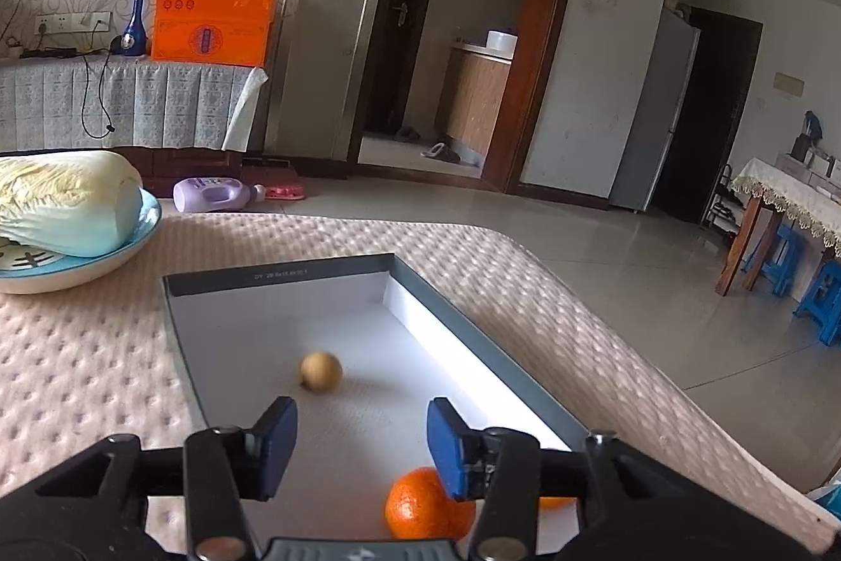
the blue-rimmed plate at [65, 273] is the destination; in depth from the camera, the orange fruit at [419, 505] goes farther
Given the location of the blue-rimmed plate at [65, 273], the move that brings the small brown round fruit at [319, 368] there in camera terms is 0.182 m left, 0.057 m up and 0.016 m forward.
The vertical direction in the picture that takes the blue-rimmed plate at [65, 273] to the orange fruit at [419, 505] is down.
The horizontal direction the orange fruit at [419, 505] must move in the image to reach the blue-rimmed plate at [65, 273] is left.
